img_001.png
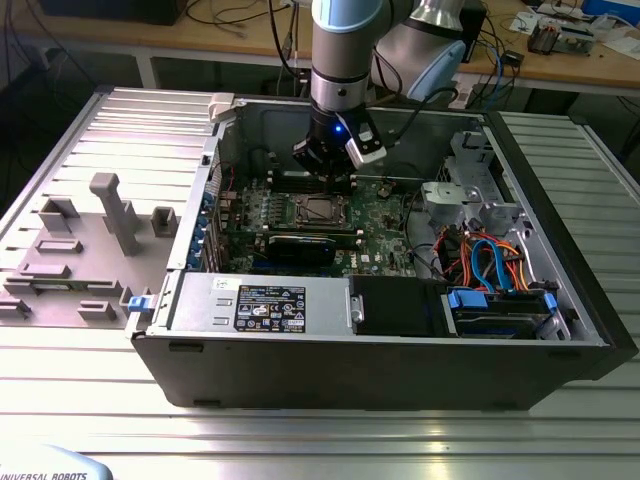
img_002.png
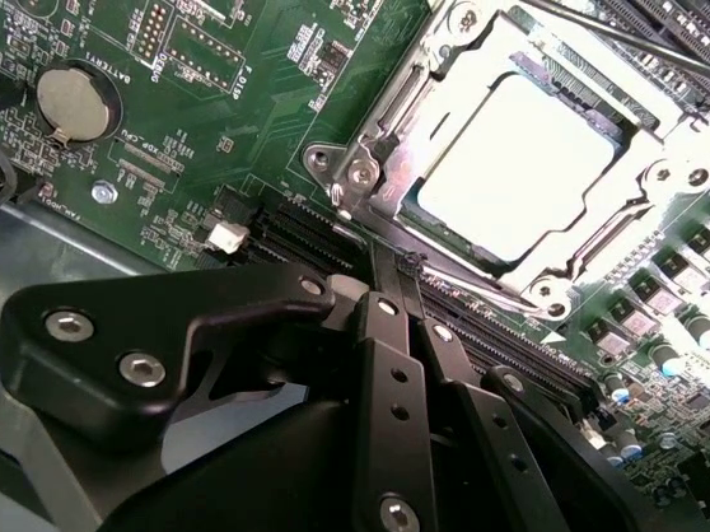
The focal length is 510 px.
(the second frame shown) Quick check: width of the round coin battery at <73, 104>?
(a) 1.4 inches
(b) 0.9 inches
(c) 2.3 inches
(b)
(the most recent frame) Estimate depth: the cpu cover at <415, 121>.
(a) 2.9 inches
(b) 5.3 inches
(b)
